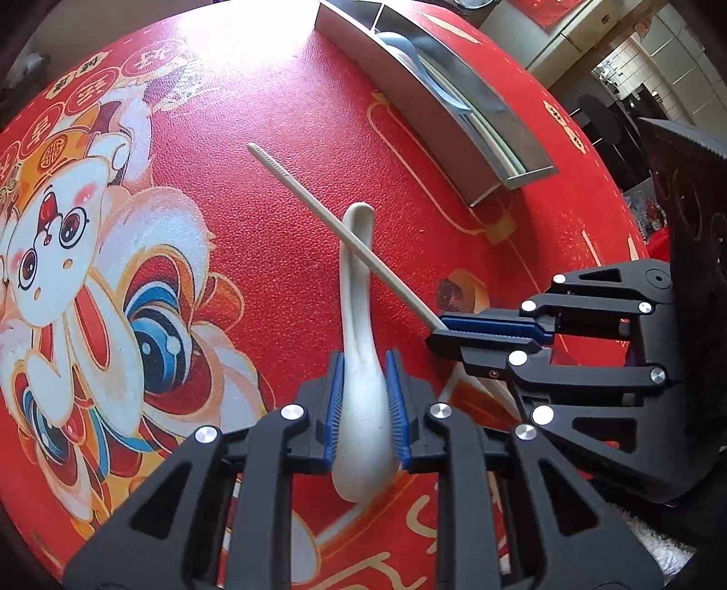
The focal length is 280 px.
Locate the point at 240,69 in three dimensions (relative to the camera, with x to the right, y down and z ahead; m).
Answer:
(-0.102, -0.184, 0.160)

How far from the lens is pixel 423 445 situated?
2.76 inches

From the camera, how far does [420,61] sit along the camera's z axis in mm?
201

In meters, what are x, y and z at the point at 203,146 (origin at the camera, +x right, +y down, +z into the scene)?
(-0.099, -0.090, 0.136)

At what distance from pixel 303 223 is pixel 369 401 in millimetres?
95

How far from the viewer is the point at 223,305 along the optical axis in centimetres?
12.1

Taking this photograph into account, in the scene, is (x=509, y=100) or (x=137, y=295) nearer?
(x=137, y=295)

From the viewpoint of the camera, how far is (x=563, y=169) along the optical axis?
0.26 metres

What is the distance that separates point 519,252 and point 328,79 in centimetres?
20.6

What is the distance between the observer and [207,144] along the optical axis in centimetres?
13.7

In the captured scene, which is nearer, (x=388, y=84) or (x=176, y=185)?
(x=176, y=185)

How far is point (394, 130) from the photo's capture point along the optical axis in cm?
18.2

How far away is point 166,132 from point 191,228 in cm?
8.5

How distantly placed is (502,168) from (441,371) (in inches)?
6.82

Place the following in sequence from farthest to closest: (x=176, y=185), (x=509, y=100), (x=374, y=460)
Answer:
(x=509, y=100) > (x=176, y=185) > (x=374, y=460)

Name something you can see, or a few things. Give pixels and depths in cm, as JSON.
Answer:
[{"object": "white soup spoon", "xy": [358, 345], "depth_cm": 12.6}]

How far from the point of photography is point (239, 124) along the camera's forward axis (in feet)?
0.48

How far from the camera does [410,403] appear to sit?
85mm
